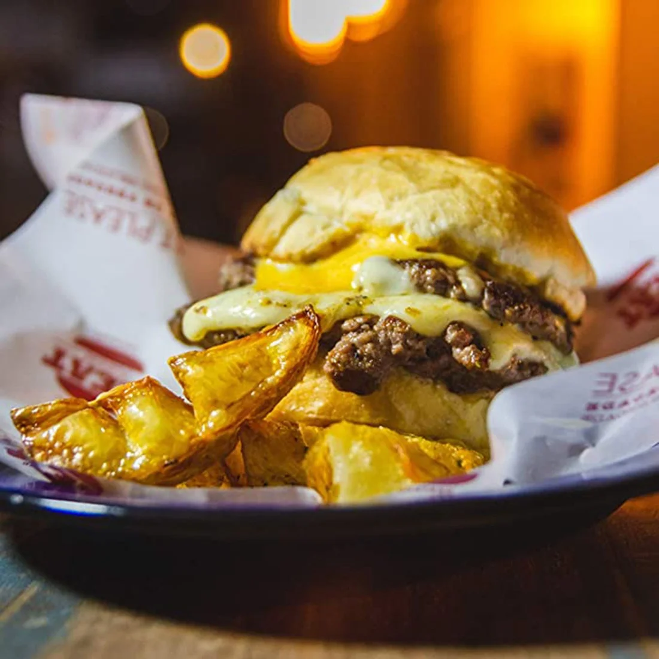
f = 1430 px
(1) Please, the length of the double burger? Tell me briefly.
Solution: About 12.1 centimetres, I think.
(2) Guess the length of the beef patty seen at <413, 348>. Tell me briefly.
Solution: Around 11.2 centimetres, longest side.
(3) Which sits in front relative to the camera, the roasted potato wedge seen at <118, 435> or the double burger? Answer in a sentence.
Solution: That's the roasted potato wedge.
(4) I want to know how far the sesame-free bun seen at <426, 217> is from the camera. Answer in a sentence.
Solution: That's 41.2 centimetres.
